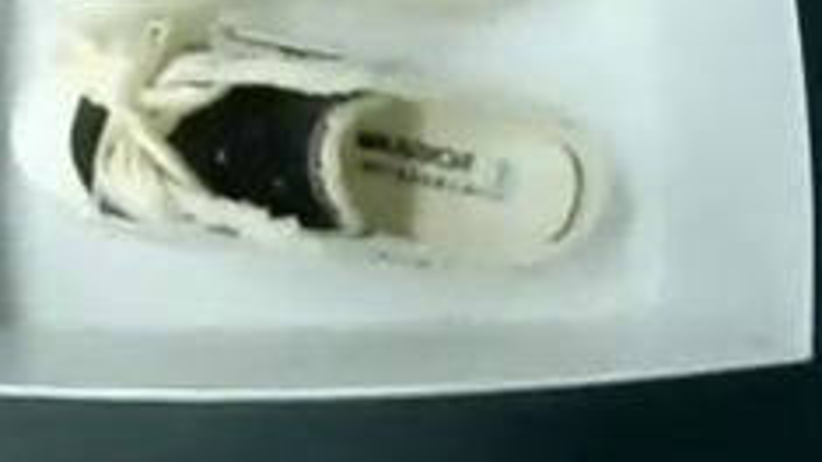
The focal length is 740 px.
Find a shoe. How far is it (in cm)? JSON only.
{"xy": [162, 124], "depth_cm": 26.9}
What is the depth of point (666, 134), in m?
0.328
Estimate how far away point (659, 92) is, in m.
0.333
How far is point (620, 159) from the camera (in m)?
0.341
